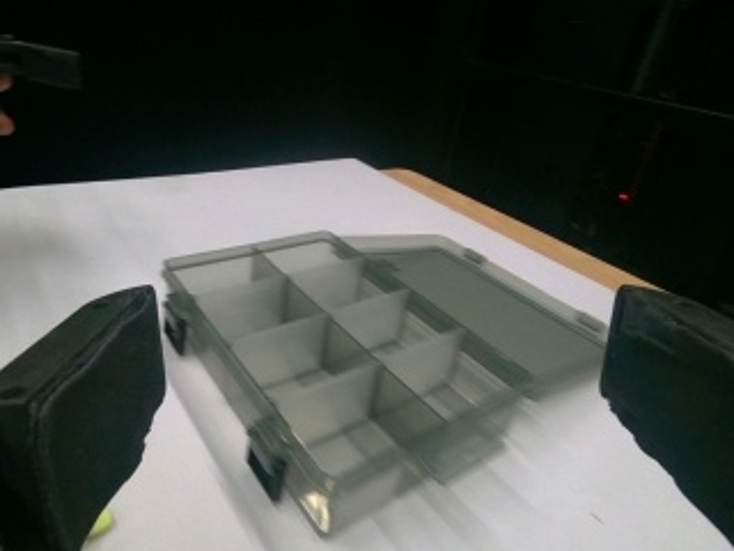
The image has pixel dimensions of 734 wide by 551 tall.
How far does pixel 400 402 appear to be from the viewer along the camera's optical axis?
24.8cm

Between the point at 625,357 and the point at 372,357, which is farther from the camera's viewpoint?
the point at 372,357

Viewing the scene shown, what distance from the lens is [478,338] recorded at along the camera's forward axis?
0.937ft

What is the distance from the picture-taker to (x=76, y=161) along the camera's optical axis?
2.560 ft

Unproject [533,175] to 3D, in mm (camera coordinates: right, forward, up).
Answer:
(562, 1730, 339)

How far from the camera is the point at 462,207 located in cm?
64.7

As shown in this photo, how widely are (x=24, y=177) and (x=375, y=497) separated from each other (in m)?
0.78

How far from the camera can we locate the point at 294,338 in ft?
0.92

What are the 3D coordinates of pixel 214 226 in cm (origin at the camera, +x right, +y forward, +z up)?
(-14.6, 46.7, 4.7)

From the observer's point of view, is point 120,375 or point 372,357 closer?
point 120,375

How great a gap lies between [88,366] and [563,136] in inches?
69.53

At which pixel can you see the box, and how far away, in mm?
(333, 354), 295 mm

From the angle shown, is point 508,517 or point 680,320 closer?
point 680,320

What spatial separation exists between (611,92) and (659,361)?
1307 millimetres

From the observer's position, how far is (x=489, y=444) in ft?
0.86

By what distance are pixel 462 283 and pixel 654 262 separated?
64.60 inches

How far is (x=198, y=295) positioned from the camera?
283 mm

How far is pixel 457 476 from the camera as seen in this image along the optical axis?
24.4 cm
